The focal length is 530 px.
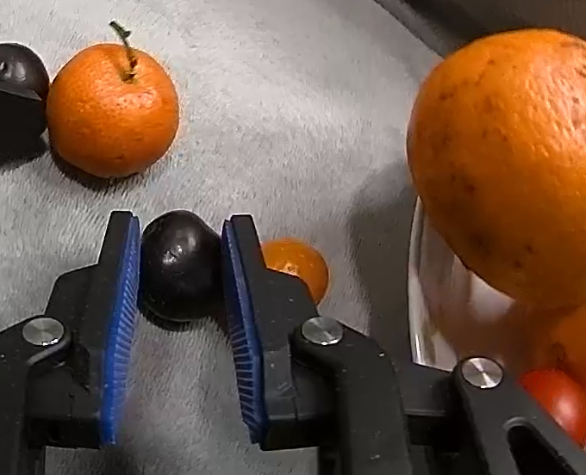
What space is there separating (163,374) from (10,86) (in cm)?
8.4

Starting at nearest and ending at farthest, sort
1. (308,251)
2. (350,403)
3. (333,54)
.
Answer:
1. (350,403)
2. (308,251)
3. (333,54)

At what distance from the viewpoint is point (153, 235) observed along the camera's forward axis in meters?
0.128

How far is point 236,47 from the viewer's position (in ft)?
0.592

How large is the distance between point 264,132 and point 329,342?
100 mm

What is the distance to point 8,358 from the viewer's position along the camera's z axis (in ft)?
0.235

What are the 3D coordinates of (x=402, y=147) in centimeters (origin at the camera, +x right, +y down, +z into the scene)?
(4.0, -3.1, 19.1)

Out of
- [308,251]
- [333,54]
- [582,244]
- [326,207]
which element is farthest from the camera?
[333,54]

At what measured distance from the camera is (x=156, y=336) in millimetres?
133

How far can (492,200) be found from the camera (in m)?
0.105

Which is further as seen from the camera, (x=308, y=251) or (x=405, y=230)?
(x=405, y=230)

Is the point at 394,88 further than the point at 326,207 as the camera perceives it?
Yes

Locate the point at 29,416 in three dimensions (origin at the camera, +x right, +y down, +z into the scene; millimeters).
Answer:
(-35, 28, 67)

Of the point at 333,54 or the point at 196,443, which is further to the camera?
the point at 333,54

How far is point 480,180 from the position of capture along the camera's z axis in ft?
0.347

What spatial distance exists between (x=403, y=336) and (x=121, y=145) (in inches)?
3.98

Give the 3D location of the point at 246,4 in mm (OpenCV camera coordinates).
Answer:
(-17, -90, 192)

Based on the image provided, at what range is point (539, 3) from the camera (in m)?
0.185

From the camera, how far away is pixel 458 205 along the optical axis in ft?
0.369

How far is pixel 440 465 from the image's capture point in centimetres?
8.1

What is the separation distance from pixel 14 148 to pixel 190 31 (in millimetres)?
81

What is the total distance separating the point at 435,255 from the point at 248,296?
2.67 inches

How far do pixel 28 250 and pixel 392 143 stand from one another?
0.420 ft
